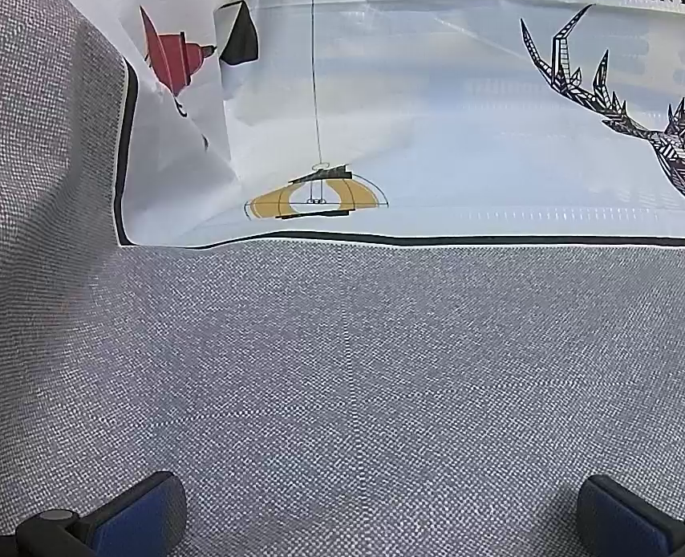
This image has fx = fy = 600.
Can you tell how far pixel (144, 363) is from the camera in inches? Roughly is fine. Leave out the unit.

7

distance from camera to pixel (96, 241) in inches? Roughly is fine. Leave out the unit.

8

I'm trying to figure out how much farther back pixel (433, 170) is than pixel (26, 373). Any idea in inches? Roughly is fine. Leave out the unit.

7

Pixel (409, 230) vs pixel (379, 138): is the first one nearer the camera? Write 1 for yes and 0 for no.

1

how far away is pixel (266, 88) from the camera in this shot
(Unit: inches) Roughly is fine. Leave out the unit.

14

